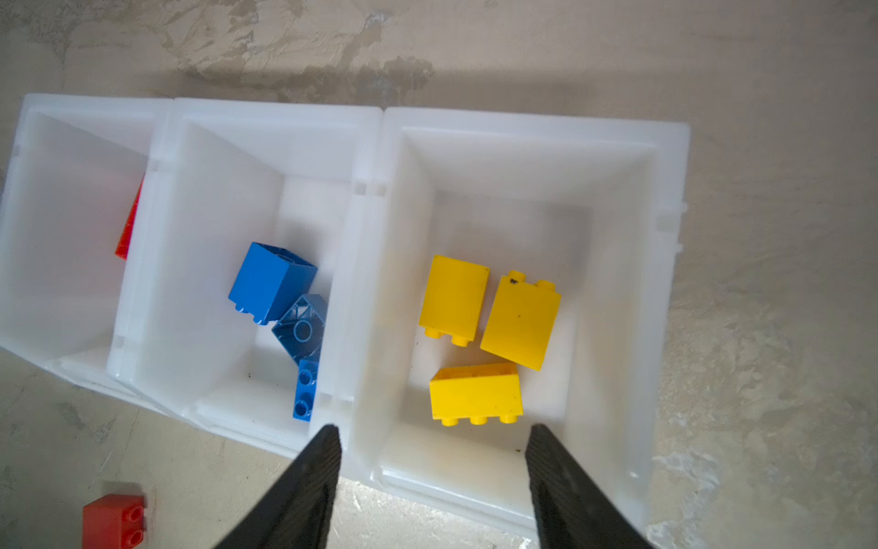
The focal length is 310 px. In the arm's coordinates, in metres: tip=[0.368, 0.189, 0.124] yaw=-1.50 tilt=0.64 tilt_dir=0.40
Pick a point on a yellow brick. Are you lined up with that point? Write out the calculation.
Yellow brick: pixel (477, 393)
Spot straight below the gripper: (462, 389)
Gap right in the image ≈ 0.007 m
Gap up in the image ≈ -0.002 m
Image right, in the arm's axes = (cos(yaw), sin(yaw)) = (cos(-1.50), sin(-1.50)) = (0.071, -0.997)
Image up, in the arm's axes = (-sin(yaw), cos(yaw)) = (0.997, 0.071)
Move = gap right * image right + gap up * image up = 0.007 * (0.071, -0.997) + (-0.002) * (0.997, 0.071) = (-0.001, -0.007) m
New position = tip + move = (0.368, 0.189) + (-0.001, -0.007) = (0.367, 0.182) m
Length of the move = sqrt((-0.001)^2 + (-0.007)^2) = 0.007 m
Lined up (within 0.02 m)? 0.007 < 0.02, so yes
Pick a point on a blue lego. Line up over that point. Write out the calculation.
Blue lego: pixel (309, 364)
Spot straight below the gripper: (462, 389)
Gap right in the image ≈ -0.088 m
Gap up in the image ≈ 0.010 m
Image right, in the arm's axes = (cos(yaw), sin(yaw)) = (cos(-1.50), sin(-1.50)) = (0.071, -0.997)
Image up, in the arm's axes = (-sin(yaw), cos(yaw)) = (0.997, 0.071)
Move = gap right * image right + gap up * image up = -0.088 * (0.071, -0.997) + 0.010 * (0.997, 0.071) = (0.004, 0.088) m
New position = tip + move = (0.368, 0.189) + (0.004, 0.088) = (0.372, 0.277) m
Length of the move = sqrt(0.004^2 + 0.088^2) = 0.088 m
Lined up already (within 0.02 m)? 0.088 >= 0.02, so no
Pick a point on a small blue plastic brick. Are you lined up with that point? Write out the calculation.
Small blue plastic brick: pixel (275, 275)
Spot straight below the gripper: (462, 389)
Gap right in the image ≈ -0.117 m
Gap up in the image ≈ 0.060 m
Image right, in the arm's axes = (cos(yaw), sin(yaw)) = (cos(-1.50), sin(-1.50)) = (0.071, -0.997)
Image up, in the arm's axes = (-sin(yaw), cos(yaw)) = (0.997, 0.071)
Move = gap right * image right + gap up * image up = -0.117 * (0.071, -0.997) + 0.060 * (0.997, 0.071) = (0.052, 0.121) m
New position = tip + move = (0.368, 0.189) + (0.052, 0.121) = (0.420, 0.310) m
Length of the move = sqrt(0.052^2 + 0.121^2) = 0.132 m
Lined up (within 0.02 m)? 0.132 >= 0.02, so no
